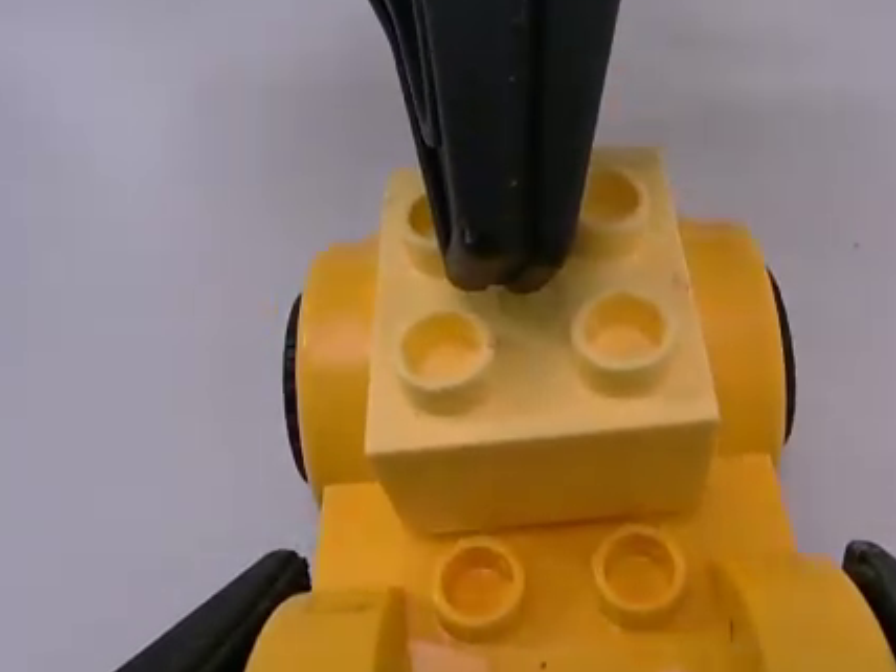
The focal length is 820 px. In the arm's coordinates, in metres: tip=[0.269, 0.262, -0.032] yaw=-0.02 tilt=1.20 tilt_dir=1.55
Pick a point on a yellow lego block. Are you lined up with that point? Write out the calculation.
Yellow lego block: at (555, 405)
Spot straight below the gripper: (571, 595)
Error right in the image ≈ -0.001 m
Error up in the image ≈ 0.006 m
Image right, in the arm's axes = (cos(yaw), sin(yaw)) = (cos(-0.02), sin(-0.02)) = (1.000, -0.020)
Image up, in the arm's axes = (-sin(yaw), cos(yaw)) = (0.020, 1.000)
Move = error right · image right + error up · image up = -0.001 · (1.000, -0.020) + 0.006 · (0.020, 1.000) = (-0.001, 0.006) m
New position = tip + move = (0.269, 0.262) + (-0.001, 0.006) = (0.268, 0.268) m
Distance to move = √((-0.001)² + 0.006²) = 0.006 m
Lined up (within 0.02 m)? 0.006 < 0.02, so yes
